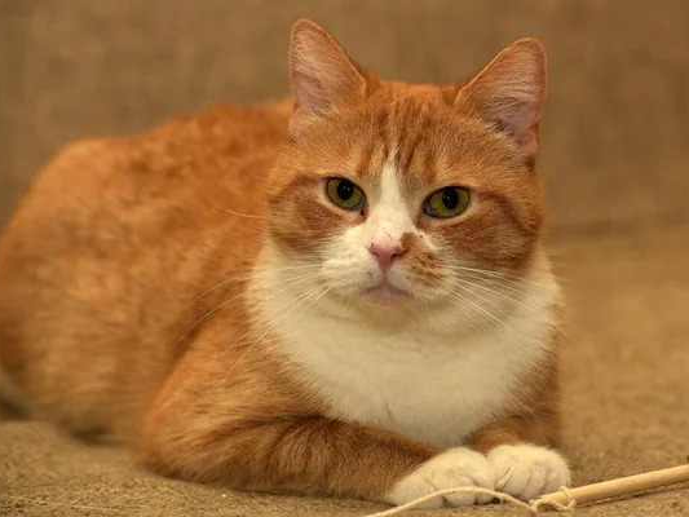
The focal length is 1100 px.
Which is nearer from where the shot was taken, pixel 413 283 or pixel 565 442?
pixel 413 283

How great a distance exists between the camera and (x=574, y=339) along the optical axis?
12.1ft

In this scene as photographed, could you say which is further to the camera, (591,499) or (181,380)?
(181,380)

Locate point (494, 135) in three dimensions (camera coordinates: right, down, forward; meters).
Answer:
(0.33, -0.27, 2.42)

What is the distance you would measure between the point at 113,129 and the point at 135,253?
6.04 ft

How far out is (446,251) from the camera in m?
2.22

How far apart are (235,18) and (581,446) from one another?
110 inches

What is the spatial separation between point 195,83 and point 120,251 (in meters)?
1.88

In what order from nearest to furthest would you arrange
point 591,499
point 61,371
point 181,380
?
point 591,499, point 181,380, point 61,371

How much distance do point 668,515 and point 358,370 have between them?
0.70 m

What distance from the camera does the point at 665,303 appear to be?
410cm

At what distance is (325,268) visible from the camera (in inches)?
88.2

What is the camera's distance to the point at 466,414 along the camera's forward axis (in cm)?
241

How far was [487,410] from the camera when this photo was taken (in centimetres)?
242

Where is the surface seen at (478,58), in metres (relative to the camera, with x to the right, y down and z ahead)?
(0.61, -0.90, 4.97)

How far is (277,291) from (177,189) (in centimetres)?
73

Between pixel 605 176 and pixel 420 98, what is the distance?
2.90 m

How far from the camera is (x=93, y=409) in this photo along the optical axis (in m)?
3.01

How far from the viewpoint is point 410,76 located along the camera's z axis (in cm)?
493

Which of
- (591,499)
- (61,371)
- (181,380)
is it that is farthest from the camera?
(61,371)

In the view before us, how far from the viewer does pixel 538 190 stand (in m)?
2.45

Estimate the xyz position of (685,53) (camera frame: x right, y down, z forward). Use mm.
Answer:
(1597, -959, 5138)

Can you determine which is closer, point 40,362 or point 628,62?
point 40,362
